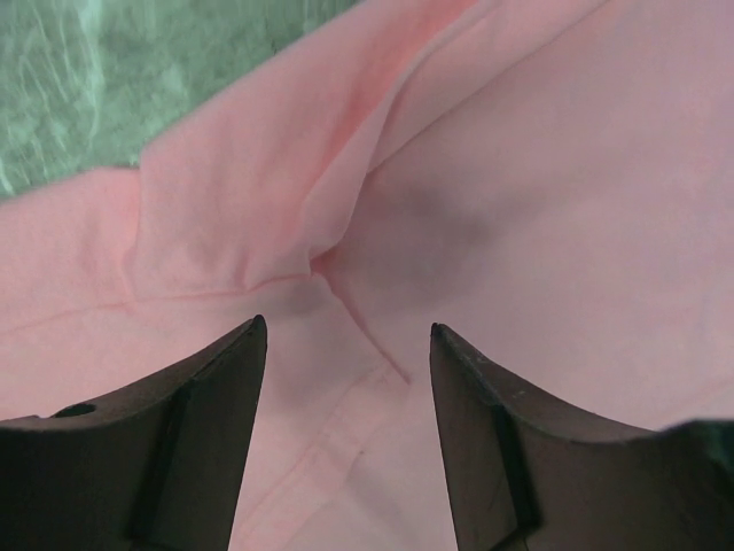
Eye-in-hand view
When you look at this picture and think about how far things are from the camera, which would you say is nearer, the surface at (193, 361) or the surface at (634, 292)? The surface at (193, 361).
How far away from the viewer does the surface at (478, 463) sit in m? 0.086 m.
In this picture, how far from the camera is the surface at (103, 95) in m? 0.162 m.
